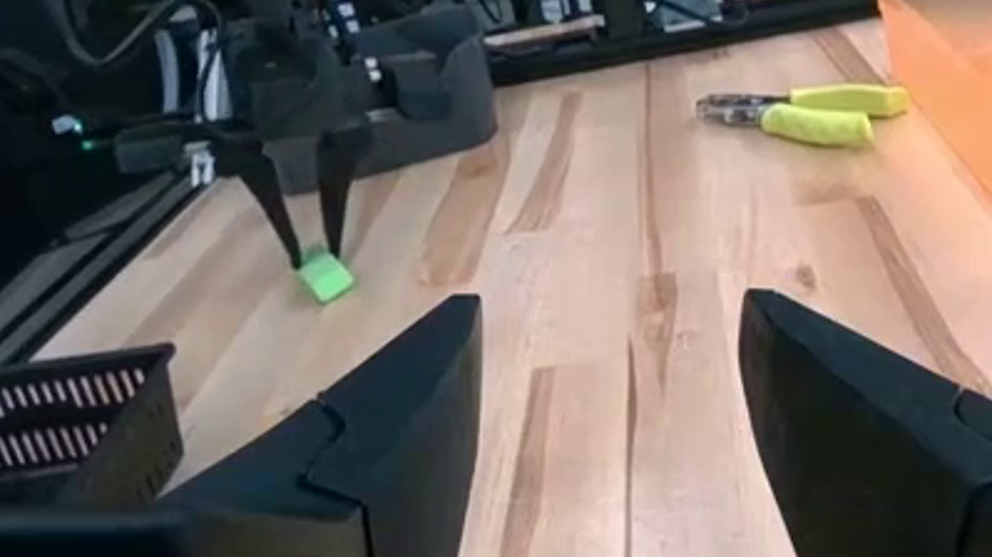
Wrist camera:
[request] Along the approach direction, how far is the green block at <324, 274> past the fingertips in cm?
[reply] 33
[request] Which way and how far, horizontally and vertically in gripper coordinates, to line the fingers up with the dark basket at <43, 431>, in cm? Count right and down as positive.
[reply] -24, 17
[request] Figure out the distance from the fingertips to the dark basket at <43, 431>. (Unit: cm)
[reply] 36
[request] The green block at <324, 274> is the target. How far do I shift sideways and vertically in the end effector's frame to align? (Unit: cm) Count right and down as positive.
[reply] -14, 15
